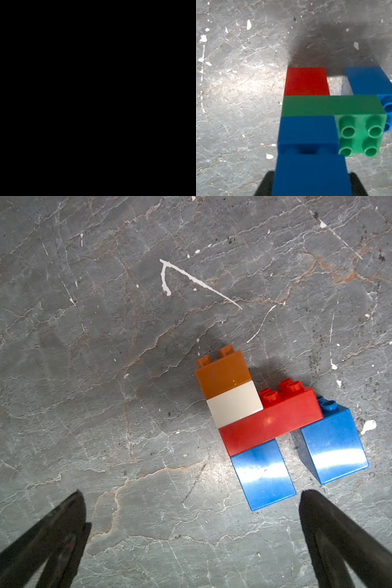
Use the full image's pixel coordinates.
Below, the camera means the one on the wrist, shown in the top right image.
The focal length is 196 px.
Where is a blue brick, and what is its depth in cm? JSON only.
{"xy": [310, 190], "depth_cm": 7.4}
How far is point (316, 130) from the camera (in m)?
0.10
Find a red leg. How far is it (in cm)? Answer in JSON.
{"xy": [307, 82], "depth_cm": 14.6}
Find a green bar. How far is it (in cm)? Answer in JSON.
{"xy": [331, 106], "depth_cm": 11.8}
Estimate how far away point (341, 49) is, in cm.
16.0
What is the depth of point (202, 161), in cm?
21.1
